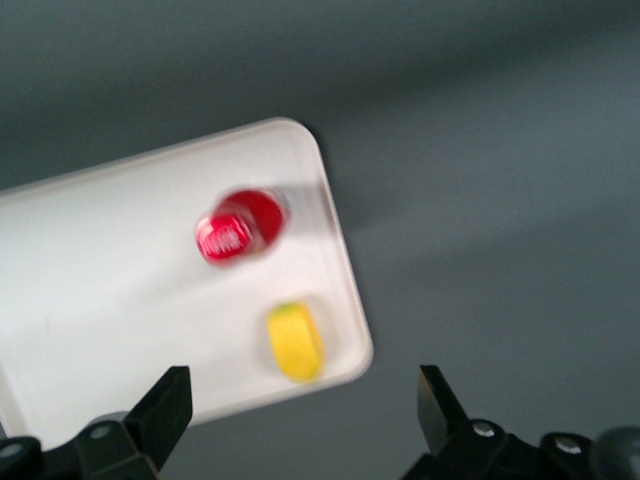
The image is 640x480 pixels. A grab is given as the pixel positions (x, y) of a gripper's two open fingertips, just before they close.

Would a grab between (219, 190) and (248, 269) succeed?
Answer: Yes

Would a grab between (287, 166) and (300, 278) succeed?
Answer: No

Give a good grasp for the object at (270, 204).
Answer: [[235, 175], [248, 280]]

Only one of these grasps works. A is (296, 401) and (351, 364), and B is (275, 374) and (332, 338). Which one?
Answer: B

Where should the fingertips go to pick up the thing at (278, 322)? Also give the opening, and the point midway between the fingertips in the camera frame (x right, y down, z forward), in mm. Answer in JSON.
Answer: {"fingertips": [[265, 345], [323, 327]], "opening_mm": 59, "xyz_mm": [-29, 94, 375]}

